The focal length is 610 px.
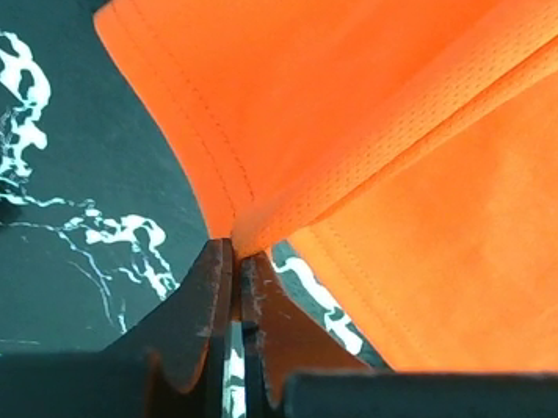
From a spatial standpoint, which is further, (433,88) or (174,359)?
(433,88)

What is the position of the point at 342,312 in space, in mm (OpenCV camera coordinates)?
(25, 41, 250)

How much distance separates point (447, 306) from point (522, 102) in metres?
0.081

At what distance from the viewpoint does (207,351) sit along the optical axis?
8.3 cm

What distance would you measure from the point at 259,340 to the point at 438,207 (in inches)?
5.88

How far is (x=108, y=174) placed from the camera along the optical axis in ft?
0.742

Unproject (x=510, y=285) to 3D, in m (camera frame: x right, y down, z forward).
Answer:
(0.086, 0.028, 0.233)

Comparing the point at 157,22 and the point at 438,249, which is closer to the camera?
the point at 157,22

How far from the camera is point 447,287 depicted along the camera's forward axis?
236mm

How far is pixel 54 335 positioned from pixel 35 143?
8.9 centimetres

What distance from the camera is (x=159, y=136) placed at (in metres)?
0.219

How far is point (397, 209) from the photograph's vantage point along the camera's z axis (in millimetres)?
225

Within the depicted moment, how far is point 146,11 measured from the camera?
18.8 centimetres

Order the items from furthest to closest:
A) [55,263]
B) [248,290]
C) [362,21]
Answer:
[55,263] > [362,21] > [248,290]

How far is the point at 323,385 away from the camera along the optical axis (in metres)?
0.034

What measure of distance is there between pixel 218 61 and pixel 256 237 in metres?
0.076

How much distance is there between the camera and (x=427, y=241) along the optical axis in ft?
0.752

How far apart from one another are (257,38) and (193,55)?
21 millimetres

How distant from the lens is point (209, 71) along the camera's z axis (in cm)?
18.8

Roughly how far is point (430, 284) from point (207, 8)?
5.12 inches

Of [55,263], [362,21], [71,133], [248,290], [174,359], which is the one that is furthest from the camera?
[55,263]

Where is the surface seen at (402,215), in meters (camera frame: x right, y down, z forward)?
(0.044, 0.002, 0.226)
